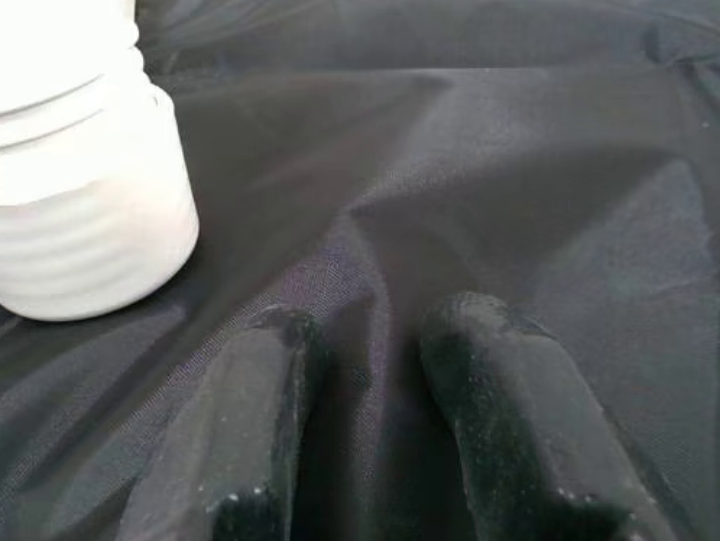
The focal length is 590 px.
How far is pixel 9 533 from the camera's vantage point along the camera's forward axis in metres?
0.087

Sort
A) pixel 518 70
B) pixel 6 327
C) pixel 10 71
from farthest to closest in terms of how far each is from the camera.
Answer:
pixel 518 70 > pixel 6 327 > pixel 10 71

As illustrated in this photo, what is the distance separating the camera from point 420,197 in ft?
0.444

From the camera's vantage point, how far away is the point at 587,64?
0.573 feet

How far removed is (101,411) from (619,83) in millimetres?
155

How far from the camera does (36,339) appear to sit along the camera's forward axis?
11.1 centimetres

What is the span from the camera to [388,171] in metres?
0.142

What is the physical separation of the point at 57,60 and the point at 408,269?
0.072m

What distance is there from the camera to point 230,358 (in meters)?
0.073

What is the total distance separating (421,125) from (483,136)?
0.61 inches

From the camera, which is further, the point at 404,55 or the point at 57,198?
the point at 404,55

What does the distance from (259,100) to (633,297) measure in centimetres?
11.4

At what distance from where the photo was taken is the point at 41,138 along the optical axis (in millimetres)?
95

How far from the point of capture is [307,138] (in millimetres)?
155

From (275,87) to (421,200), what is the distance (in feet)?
0.234

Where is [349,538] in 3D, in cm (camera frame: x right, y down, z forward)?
(-0.2, 3.9, 8.5)

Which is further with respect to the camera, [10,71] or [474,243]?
[474,243]

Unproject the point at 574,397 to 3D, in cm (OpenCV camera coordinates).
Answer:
(2.3, 1.4, 6.5)

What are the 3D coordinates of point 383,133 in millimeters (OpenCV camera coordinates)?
(6, -36, 152)

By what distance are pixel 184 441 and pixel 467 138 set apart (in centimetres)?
10.8

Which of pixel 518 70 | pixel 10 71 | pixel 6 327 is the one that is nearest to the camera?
pixel 10 71

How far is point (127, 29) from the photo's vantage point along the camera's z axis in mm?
97

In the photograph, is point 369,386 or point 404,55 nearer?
point 369,386
